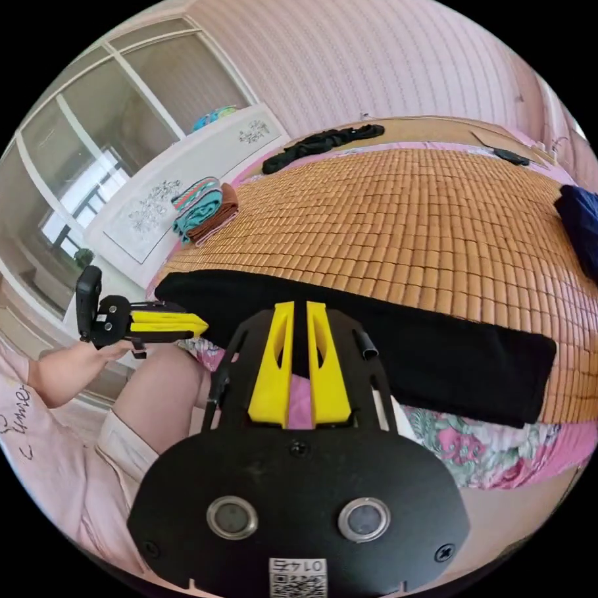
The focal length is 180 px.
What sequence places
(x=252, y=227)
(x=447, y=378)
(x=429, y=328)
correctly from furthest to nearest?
(x=252, y=227)
(x=429, y=328)
(x=447, y=378)

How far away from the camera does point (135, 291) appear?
90.8cm

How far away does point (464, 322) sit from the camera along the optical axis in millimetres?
175

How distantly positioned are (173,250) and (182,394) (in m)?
0.92

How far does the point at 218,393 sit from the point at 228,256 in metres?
0.53

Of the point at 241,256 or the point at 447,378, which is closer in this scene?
the point at 447,378

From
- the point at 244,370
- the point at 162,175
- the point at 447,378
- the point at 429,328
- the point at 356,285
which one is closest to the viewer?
the point at 244,370

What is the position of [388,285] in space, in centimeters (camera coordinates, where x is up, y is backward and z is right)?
(2.1, -26.1, 13.6)

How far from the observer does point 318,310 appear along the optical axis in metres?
0.11

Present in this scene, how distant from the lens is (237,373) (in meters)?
0.07

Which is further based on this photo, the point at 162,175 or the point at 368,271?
the point at 162,175

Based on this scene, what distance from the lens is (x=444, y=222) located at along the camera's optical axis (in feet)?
0.89

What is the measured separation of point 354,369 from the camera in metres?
0.07

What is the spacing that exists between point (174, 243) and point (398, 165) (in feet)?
3.97

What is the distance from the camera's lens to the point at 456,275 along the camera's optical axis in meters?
0.21

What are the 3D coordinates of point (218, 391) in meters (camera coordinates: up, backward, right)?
(-0.037, -0.064, -0.032)

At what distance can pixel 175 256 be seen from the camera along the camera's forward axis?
843 millimetres

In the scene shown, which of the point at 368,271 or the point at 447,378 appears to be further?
the point at 368,271

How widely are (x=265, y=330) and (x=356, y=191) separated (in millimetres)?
498

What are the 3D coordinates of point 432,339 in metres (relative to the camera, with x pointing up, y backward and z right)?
(-0.048, -0.186, 0.162)

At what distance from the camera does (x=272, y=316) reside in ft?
0.34

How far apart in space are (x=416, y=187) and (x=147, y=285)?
132.1 cm

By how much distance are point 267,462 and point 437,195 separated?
513 mm
